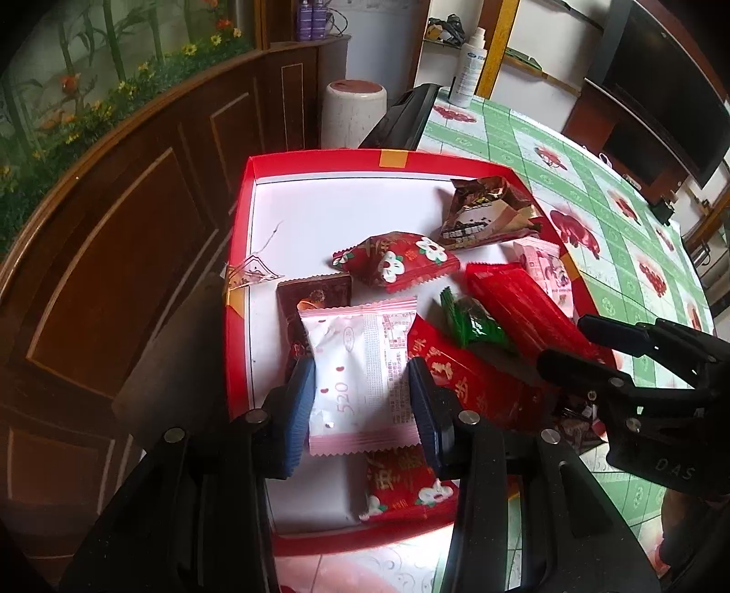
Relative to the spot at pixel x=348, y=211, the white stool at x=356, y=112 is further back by 29.5 in.
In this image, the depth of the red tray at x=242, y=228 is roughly 6.5 in.
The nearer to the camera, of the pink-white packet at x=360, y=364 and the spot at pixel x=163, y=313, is the pink-white packet at x=360, y=364.
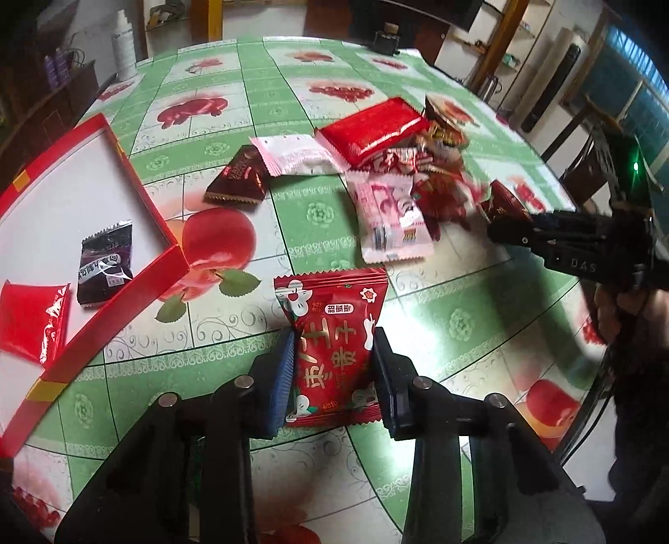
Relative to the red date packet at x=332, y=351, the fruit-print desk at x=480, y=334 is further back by 2.1 in.
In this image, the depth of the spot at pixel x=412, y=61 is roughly 18.7 in.
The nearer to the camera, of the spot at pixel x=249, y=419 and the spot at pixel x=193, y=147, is the spot at pixel x=249, y=419.
